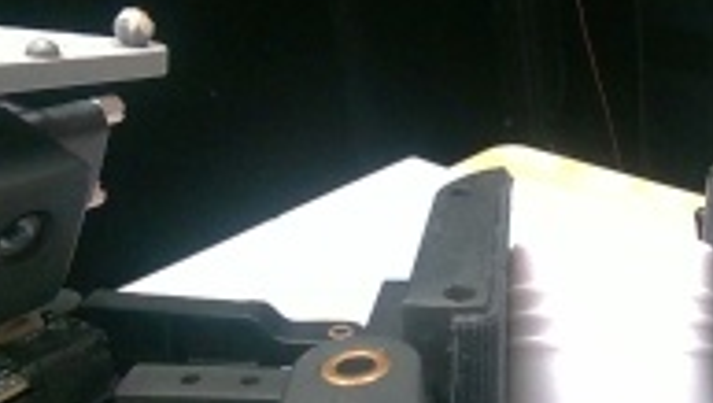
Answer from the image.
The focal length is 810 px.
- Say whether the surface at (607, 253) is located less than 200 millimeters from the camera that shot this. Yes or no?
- yes
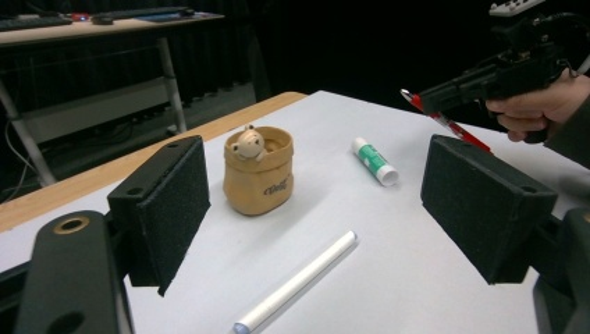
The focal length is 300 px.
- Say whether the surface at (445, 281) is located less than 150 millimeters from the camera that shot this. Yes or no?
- no
